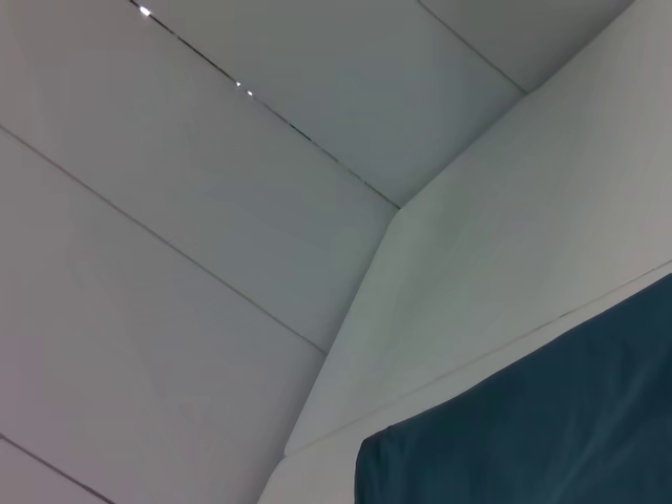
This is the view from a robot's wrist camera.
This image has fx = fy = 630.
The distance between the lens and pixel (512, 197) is 82.3 centimeters.
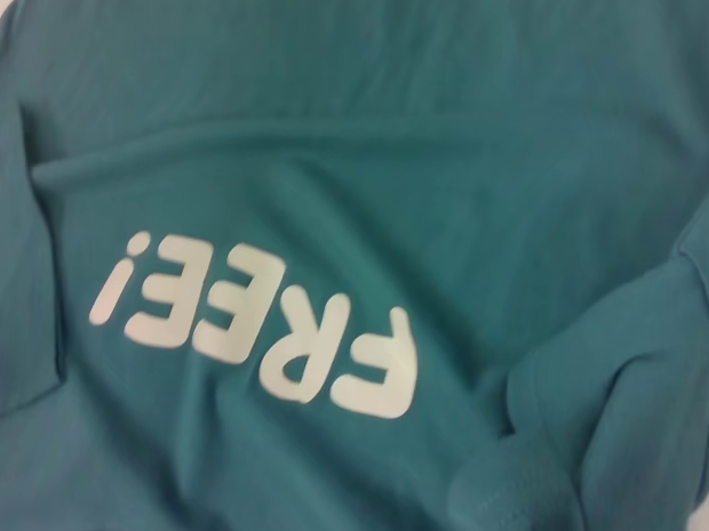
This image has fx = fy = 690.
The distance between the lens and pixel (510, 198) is 29.1 centimeters.
